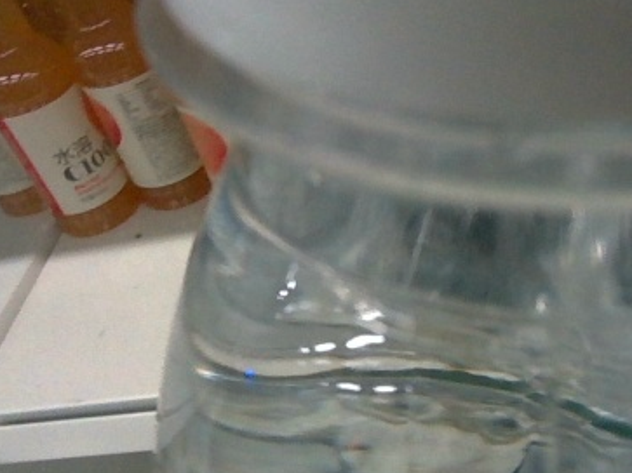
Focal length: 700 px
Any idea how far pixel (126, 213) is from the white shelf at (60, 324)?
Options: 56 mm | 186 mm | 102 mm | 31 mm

102 mm

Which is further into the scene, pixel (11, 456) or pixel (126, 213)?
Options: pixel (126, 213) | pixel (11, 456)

pixel (126, 213)

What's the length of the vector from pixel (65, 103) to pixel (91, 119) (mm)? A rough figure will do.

22 mm

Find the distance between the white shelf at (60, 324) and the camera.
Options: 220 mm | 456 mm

456 mm

